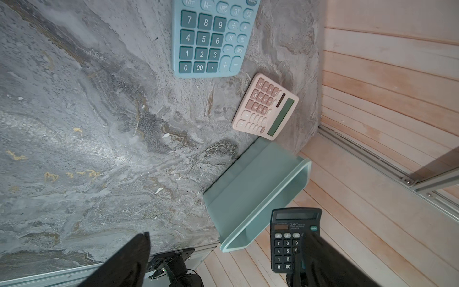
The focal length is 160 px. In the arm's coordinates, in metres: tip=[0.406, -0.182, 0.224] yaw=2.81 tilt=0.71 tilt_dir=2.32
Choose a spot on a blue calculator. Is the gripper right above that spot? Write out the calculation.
Blue calculator: at (212, 25)
Going straight down, the gripper lands at: (131, 94)
Gap right in the picture ~ 0.114 m
Gap up in the picture ~ 0.062 m
Picture right, in the arm's axes = (cos(yaw), sin(yaw)) = (cos(2.81), sin(2.81)) = (-0.946, 0.326)
Picture up, in the arm's axes = (-sin(yaw), cos(yaw)) = (-0.326, -0.946)
Move = gap right * picture right + gap up * picture up = 0.114 * (-0.946, 0.326) + 0.062 * (-0.326, -0.946) = (-0.128, -0.021) m
Target = tip + move = (0.406, -0.182) + (-0.128, -0.021) = (0.278, -0.203) m
Distance to move = sqrt((-0.128)**2 + (-0.021)**2) = 0.130 m
Lined up (within 0.02 m)? 0.130 >= 0.02, so no
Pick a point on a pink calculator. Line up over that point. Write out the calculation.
Pink calculator: at (268, 104)
Going straight down, the gripper lands at: (131, 94)
Gap right in the picture ~ 0.250 m
Gap up in the picture ~ -0.086 m
Picture right, in the arm's axes = (cos(yaw), sin(yaw)) = (cos(2.81), sin(2.81)) = (-0.946, 0.326)
Picture up, in the arm's axes = (-sin(yaw), cos(yaw)) = (-0.326, -0.946)
Move = gap right * picture right + gap up * picture up = 0.250 * (-0.946, 0.326) + (-0.086) * (-0.326, -0.946) = (-0.208, 0.163) m
Target = tip + move = (0.406, -0.182) + (-0.208, 0.163) = (0.198, -0.019) m
Distance to move = sqrt((-0.208)**2 + 0.163**2) = 0.264 m
Lined up already (within 0.02 m)? 0.264 >= 0.02, so no
